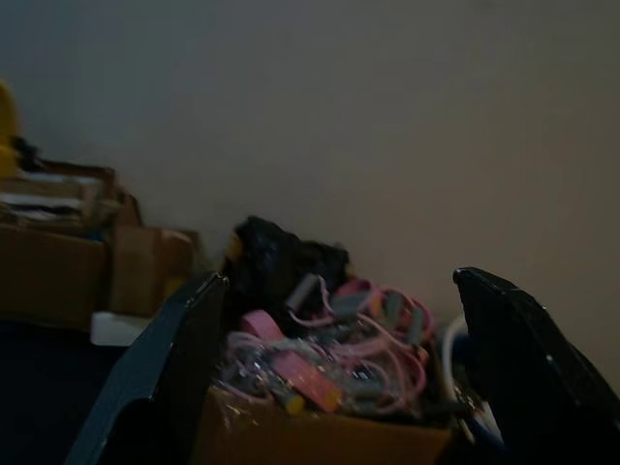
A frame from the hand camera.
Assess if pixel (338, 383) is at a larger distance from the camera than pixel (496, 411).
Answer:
Yes.
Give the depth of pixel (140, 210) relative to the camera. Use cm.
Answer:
112.3 cm.
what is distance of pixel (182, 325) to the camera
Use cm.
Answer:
7.7 cm.
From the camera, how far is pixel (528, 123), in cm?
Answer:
82.5 cm.
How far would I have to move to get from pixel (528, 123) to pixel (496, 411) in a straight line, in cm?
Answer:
88.3 cm.
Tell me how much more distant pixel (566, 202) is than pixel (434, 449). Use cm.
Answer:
12.7 cm.
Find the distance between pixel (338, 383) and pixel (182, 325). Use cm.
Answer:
67.6 cm.
